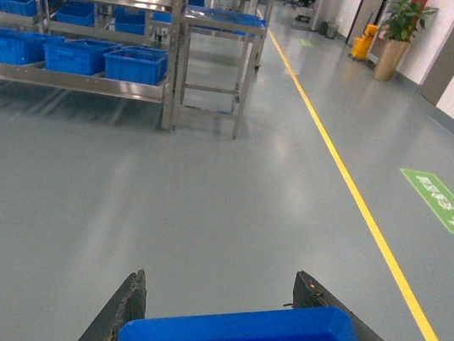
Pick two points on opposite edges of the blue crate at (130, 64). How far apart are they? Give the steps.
True size ≈ 36.1 cm
Endpoints: (106, 61), (162, 69)
Apparent size = sqrt((162 - 106)^2 + (69 - 61)^2) = 57 px
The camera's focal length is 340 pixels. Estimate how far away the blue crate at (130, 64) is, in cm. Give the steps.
Depth = focal length * true size / apparent size = 340 * 36.1 / 57 = 215.3 cm
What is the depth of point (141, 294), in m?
0.09
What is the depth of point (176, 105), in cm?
247.2
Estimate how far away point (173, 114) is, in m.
2.51
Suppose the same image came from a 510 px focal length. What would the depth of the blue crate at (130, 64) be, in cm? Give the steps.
Depth = focal length * true size / apparent size = 510 * 36.1 / 57 = 323.0 cm
